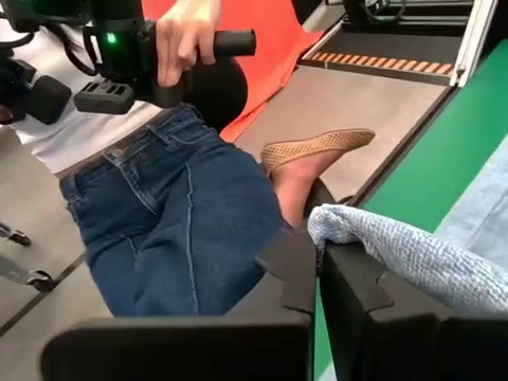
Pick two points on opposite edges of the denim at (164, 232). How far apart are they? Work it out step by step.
True size ≈ 33.4 cm
Opposite edges: (93, 278), (261, 170)
Size in pixels = sqrt((261 - 93)^2 + (278 - 170)^2) = 200 px
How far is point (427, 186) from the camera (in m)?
0.360
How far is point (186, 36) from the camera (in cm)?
37.2
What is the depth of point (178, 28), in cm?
36.8
